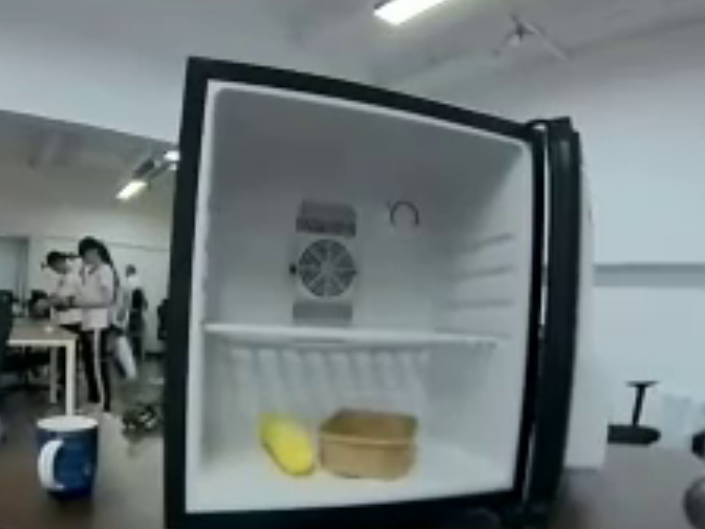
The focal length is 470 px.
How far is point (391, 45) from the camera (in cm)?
361.3
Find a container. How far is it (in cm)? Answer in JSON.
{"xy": [372, 448], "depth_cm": 52.2}
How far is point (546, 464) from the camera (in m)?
0.52
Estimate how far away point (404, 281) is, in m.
0.71
